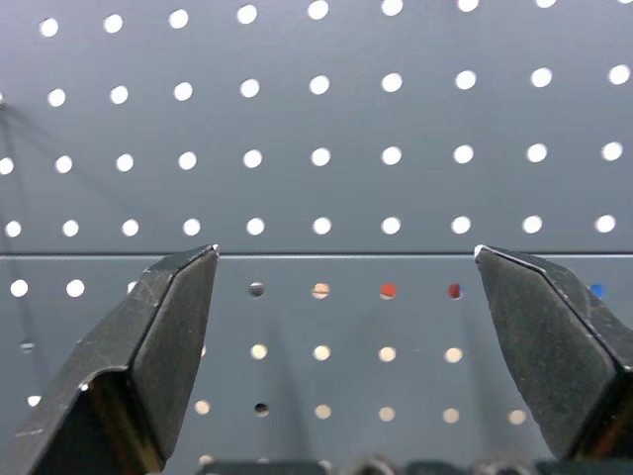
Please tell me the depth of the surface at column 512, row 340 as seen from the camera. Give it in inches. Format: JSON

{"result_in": 3.5}

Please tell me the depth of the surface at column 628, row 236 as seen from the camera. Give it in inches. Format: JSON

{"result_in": 5.7}

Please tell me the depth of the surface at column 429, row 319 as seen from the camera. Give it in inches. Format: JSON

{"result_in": 5.9}

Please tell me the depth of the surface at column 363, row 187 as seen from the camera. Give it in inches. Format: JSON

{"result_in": 5.9}

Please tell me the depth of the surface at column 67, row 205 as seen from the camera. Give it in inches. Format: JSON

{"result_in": 6.2}

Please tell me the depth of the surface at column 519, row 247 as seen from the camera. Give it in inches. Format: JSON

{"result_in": 5.8}

